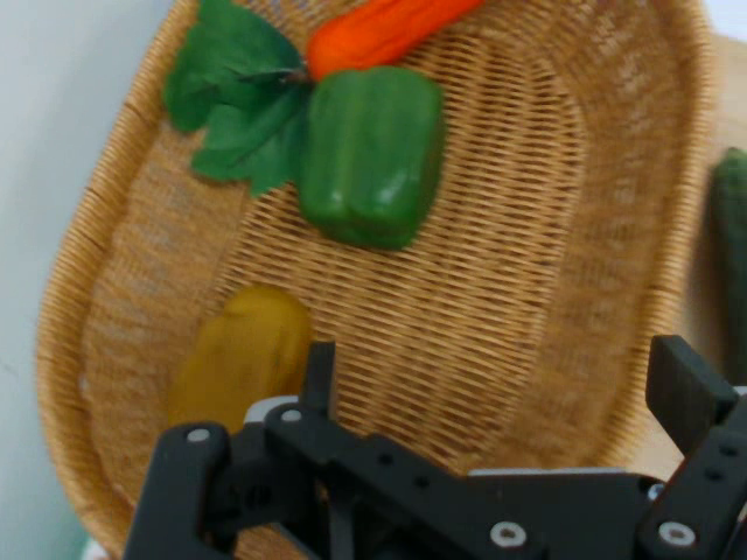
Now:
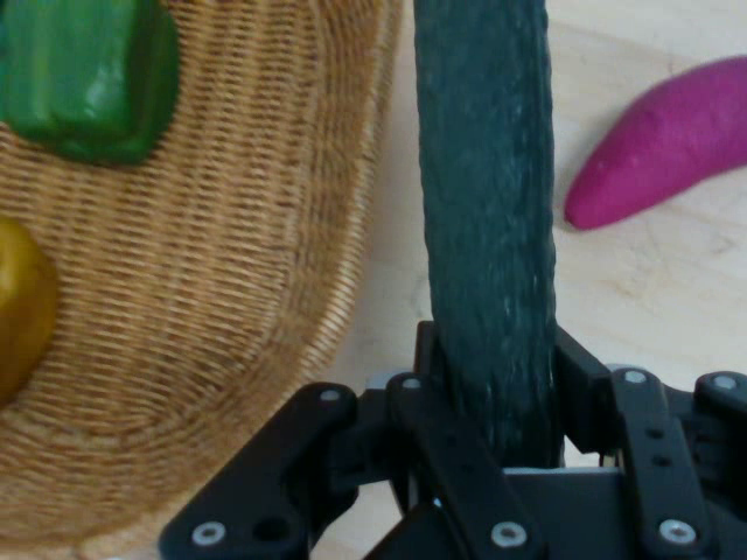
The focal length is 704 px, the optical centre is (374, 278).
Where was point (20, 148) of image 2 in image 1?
[281, 222]
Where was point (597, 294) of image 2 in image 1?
out of view
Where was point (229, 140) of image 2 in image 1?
[481, 235]
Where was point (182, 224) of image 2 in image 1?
[430, 310]
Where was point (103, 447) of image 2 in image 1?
hidden
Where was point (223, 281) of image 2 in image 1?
[465, 370]
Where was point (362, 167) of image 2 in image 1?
[667, 300]
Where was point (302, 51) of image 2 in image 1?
[562, 157]
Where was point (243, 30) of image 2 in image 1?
[504, 132]
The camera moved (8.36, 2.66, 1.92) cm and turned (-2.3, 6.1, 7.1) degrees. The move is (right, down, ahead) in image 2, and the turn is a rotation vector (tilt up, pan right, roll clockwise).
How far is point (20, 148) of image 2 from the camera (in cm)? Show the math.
Same point in image 1: (281, 222)
Lens distortion: small
With the camera's turn undone = (281, 222) rotated by (2.3, -6.1, -7.1) degrees = (195, 209)
Shift in x = 195 - 20 = 175 px
Pixels from centre = 195 - 374 = -179 px
Depth = (focal length * move right - pixels from centre * move ahead) / shift = (704 * 8.36 - (-179) * 1.92) / 175 = (5885.44 - (-343.68)) / 175 = 6229.12 / 175 = 35.6 cm
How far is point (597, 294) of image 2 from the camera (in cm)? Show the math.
Same point in image 1: out of view, so can't triangulate
Estimated depth: about 31.8 cm
